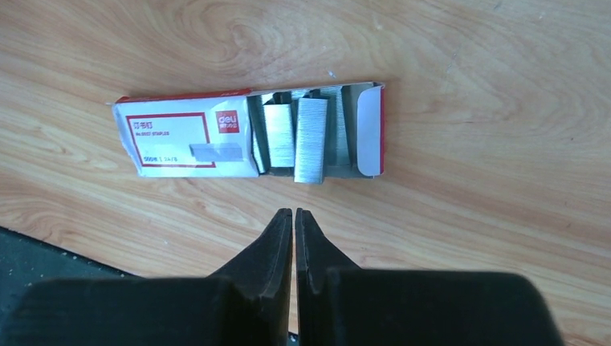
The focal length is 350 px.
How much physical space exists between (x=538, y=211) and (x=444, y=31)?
0.285ft

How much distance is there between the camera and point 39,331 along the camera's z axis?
0.030 metres

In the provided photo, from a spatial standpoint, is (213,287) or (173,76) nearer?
(213,287)

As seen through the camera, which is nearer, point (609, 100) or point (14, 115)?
point (609, 100)

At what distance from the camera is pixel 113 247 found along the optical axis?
0.720 ft

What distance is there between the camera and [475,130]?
141mm

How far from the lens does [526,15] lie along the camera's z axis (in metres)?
0.122

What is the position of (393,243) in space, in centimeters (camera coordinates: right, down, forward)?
(4.4, 3.5, 17.2)

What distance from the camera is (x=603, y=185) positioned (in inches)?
5.52

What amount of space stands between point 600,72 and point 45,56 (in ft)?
0.791

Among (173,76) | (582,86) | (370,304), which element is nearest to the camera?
(370,304)

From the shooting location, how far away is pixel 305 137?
0.142 meters

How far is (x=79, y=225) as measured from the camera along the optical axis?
21.7cm

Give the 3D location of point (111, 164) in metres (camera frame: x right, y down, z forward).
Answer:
(-0.110, -0.005, 0.190)

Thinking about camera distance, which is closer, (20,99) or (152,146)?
(152,146)

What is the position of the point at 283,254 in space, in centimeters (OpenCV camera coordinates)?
(-0.6, 2.2, 9.4)

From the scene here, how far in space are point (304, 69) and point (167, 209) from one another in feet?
0.372

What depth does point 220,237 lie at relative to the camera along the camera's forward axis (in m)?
0.195

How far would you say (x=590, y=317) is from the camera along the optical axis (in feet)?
0.546

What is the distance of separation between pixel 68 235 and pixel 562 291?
0.940 ft

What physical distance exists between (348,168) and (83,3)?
14.1 centimetres

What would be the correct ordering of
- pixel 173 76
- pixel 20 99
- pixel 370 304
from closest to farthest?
pixel 370 304, pixel 173 76, pixel 20 99

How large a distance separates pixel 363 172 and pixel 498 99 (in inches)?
2.30
